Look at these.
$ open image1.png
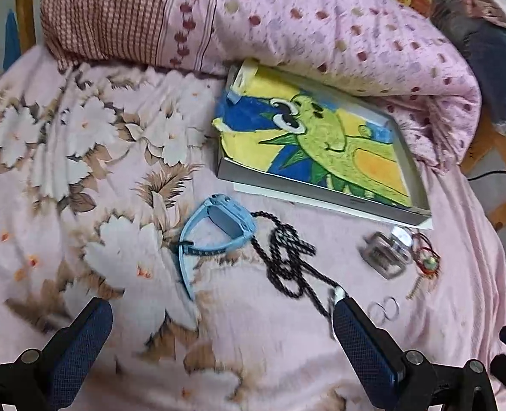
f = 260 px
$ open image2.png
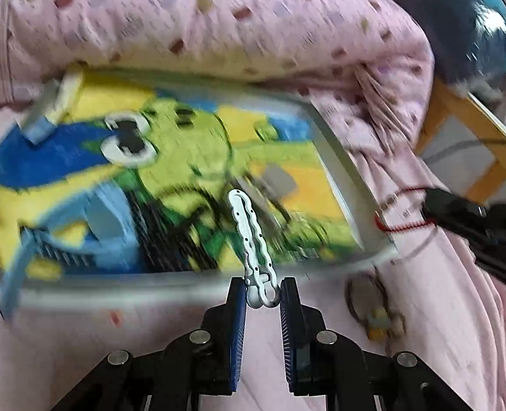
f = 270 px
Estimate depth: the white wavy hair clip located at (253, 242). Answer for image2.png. 131 millimetres
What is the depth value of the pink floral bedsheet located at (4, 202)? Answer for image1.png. 177 millimetres
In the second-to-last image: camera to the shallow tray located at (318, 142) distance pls 399 millimetres
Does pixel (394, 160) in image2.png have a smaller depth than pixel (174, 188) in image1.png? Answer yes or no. no
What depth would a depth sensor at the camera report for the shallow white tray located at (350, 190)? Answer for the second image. 300 millimetres
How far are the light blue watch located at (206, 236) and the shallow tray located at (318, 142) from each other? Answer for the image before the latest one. 246 millimetres
